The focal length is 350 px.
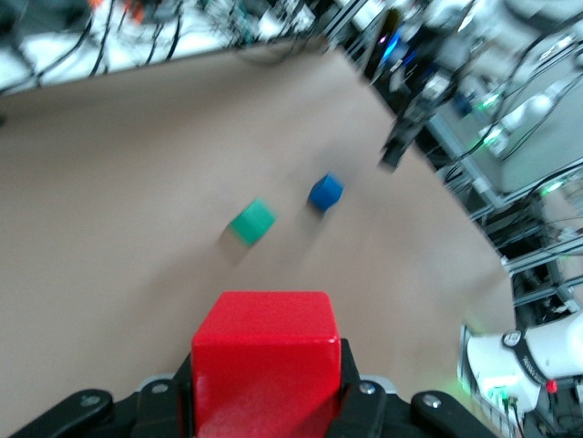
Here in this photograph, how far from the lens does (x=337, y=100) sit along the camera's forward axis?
3.659 ft

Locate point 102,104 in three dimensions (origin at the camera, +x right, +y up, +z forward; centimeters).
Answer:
(-29.7, 18.3, 54.1)

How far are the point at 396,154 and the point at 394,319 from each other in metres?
0.40

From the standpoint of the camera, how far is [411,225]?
1.03 meters

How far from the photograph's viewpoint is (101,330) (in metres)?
0.40

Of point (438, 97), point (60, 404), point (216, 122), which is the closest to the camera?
point (60, 404)

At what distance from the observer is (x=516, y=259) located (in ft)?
4.58

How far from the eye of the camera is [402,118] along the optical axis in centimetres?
48.9

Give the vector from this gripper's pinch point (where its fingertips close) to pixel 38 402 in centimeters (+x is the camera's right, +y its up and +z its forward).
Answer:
(-23.5, -11.0, 17.2)

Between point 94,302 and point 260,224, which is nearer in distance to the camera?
point 94,302

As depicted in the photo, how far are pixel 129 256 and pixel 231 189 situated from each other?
23.0 cm

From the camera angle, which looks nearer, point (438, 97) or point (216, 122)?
point (438, 97)

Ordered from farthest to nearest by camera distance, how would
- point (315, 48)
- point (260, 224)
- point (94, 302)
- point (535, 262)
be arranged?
point (535, 262)
point (315, 48)
point (260, 224)
point (94, 302)

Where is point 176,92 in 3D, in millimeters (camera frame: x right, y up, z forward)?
(-222, 245, 660)

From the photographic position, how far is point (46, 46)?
1.709 feet

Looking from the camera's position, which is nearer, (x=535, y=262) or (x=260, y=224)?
(x=260, y=224)

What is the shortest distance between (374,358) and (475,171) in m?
1.37

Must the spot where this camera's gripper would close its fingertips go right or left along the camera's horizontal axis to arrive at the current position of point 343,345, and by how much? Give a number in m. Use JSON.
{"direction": "right", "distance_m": 0.031}

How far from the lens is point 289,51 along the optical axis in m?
1.07

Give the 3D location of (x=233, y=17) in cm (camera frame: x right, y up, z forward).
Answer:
(-15.8, 53.5, 91.4)

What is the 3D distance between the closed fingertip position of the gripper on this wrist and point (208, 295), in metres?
0.36

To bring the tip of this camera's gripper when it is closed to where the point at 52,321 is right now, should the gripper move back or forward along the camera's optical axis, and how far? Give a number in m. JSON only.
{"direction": "forward", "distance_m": 0.209}

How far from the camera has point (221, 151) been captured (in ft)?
2.18

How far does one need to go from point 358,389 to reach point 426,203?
1156 millimetres

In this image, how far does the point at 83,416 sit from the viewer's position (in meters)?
0.10

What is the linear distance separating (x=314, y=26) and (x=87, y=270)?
1.16 meters

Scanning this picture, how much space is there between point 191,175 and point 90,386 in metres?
0.34
